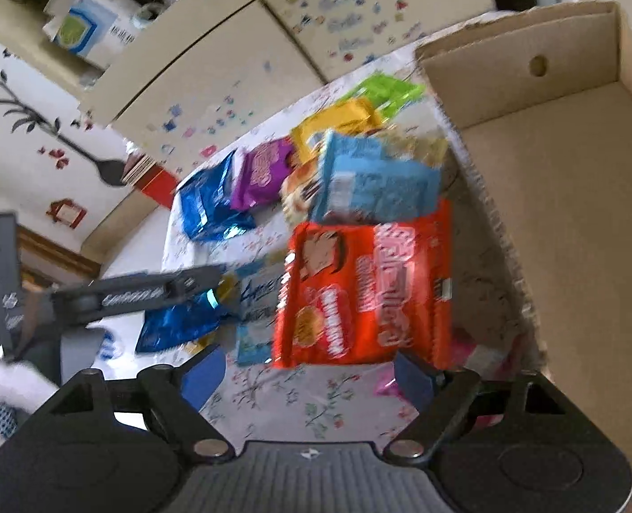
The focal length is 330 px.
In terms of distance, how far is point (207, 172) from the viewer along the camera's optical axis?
1.066 feet

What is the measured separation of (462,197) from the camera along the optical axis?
8.62 inches

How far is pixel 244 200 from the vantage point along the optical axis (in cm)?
31.3

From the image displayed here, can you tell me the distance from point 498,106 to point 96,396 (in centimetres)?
28.2

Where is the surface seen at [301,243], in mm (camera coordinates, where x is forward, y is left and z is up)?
(186, 8, 7)

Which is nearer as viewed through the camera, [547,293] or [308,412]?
[547,293]

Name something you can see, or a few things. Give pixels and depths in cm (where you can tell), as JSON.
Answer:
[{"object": "pink packet", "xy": [476, 358], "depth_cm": 17.1}, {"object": "red-orange packet", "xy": [364, 291]}, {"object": "open cardboard box", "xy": [587, 193], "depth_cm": 16.1}]

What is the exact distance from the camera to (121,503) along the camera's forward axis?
0.034 meters

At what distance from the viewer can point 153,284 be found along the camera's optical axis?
0.581 ft

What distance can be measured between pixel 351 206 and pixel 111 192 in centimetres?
115.8

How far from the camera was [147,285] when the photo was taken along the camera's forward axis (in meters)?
0.174

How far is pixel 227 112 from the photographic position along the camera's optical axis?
1.326ft

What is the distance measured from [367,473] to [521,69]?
25.8 cm

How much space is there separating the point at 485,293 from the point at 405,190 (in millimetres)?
81

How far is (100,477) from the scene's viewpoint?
38mm

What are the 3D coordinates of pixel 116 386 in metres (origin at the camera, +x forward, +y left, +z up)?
(0.075, 0.056, -0.036)

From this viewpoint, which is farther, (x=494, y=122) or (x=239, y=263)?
(x=239, y=263)

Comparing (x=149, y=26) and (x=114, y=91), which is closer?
(x=149, y=26)
